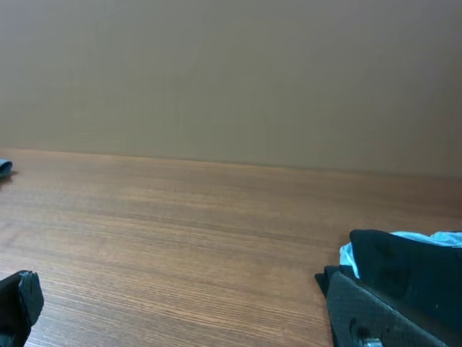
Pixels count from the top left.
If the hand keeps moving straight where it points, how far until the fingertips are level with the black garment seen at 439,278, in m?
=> 0.163 meters along the approach axis.
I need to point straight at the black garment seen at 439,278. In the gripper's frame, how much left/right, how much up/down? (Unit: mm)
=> It's 248 millimeters right and 149 millimeters down in the gripper's frame.
